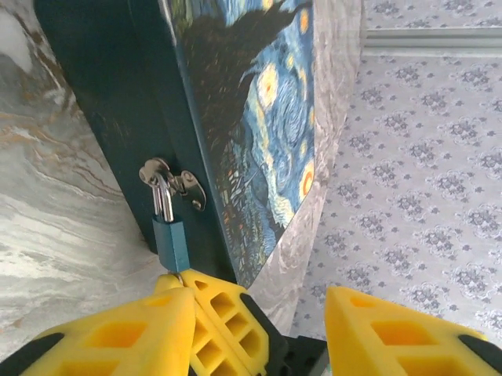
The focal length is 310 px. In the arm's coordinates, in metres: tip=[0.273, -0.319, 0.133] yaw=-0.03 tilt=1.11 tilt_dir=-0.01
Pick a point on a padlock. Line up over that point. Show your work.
Padlock: at (168, 226)
Where the gripper would land: (31, 216)
Error right in the picture ≈ 0.025 m
Error up in the picture ≈ -0.002 m
Picture right, in the arm's axes = (cos(yaw), sin(yaw)) = (cos(-0.03), sin(-0.03)) = (1.000, -0.030)
Picture up, in the arm's axes = (-sin(yaw), cos(yaw)) = (0.030, 1.000)
Move = error right · picture right + error up · picture up = 0.025 · (1.000, -0.030) + (-0.002) · (0.030, 1.000) = (0.025, -0.003) m
New position = tip + move = (0.273, -0.319) + (0.025, -0.003) = (0.298, -0.322) m
Distance to move = √(0.025² + (-0.003)²) = 0.025 m
Lined up to begin with (within 0.02 m)? 0.025 ≥ 0.02, so no
